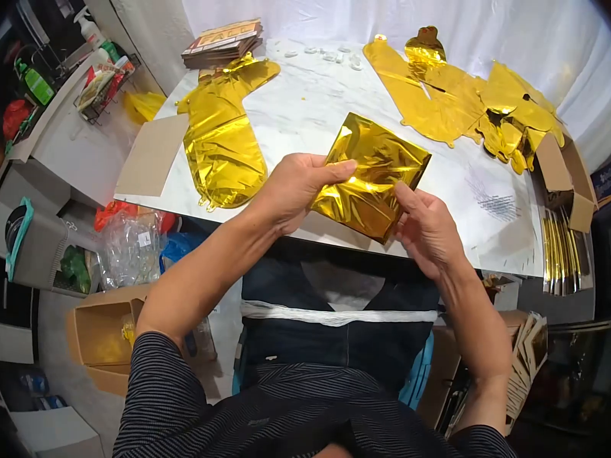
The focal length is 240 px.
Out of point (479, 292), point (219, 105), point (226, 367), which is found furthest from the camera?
point (226, 367)

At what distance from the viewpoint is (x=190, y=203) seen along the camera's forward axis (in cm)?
37.8

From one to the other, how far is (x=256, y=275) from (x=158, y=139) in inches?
15.51

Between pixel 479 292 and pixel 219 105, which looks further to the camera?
pixel 219 105

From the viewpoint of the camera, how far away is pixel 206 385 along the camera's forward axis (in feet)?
2.385

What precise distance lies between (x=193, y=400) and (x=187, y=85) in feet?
2.300

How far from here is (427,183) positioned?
14.36 inches

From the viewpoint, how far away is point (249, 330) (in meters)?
0.499

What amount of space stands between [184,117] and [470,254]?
0.651 metres

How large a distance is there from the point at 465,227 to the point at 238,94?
1.777ft

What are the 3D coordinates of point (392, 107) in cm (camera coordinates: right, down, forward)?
(18.4, -25.4, 42.2)

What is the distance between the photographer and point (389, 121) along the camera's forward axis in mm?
409

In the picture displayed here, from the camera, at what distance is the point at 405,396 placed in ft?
1.668

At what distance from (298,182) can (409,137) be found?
0.288 m

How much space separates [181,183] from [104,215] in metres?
0.737

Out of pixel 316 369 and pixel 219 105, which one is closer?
pixel 316 369

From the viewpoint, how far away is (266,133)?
0.412 metres

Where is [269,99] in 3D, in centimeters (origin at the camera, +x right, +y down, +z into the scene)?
(-7.7, -27.7, 44.4)

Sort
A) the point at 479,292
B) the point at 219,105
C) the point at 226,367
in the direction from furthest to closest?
1. the point at 226,367
2. the point at 219,105
3. the point at 479,292

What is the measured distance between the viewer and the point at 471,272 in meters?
0.239

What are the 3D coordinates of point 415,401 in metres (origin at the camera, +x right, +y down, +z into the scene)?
(0.319, 0.503, 0.489)

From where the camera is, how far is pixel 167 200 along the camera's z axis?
0.386 metres

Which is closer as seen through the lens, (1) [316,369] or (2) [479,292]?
(2) [479,292]
